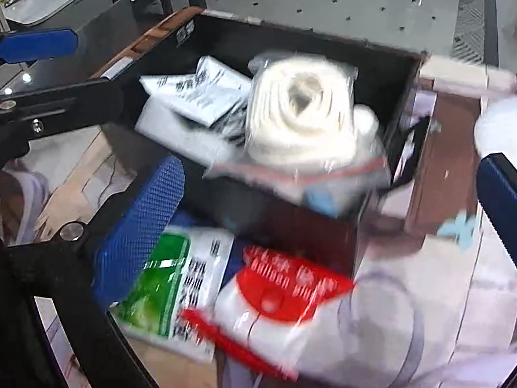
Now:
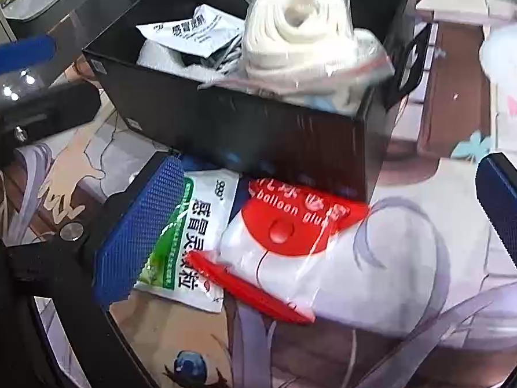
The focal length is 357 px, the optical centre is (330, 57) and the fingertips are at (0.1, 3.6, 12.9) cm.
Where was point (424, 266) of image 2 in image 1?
[400, 338]
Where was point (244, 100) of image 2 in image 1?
[245, 188]
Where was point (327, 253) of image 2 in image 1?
[313, 322]
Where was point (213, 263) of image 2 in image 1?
[207, 323]
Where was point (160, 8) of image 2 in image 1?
[163, 60]
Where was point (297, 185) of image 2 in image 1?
[289, 256]
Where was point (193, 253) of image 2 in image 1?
[188, 309]
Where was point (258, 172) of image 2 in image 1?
[253, 240]
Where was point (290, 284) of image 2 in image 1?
[278, 347]
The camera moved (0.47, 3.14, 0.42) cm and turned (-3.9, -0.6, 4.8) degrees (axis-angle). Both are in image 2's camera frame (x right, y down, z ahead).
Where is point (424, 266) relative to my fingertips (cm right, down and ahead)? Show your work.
In image 1: (400, 338)
Lens distortion: too large to triangulate
Depth: about 14.3 cm
Right of the camera: about 4.4 cm
Down from the camera: about 9.8 cm
Offset = (right, down, depth) - fingertips = (4.4, 9.8, 14.3) - (0.1, 3.6, 12.9) = (4.3, 6.2, 1.4) cm
Would closing now pinch that exact spot? no
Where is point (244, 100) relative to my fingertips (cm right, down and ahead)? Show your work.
In image 1: (245, 188)
Lens distortion: too large to triangulate
Depth: about 14.1 cm
Right of the camera = (x - centre x) * depth / focal length = (244 - 330) * 14.1 / 357 = -3.4 cm
Down from the camera = (y - centre y) * depth / focal length = (100 - 57) * 14.1 / 357 = 1.7 cm
Offset = (right, down, depth) - fingertips = (-3.4, 1.7, 14.1) - (0.1, 3.6, 12.9) = (-3.5, -1.9, 1.2) cm
Would closing now pinch that exact spot? no
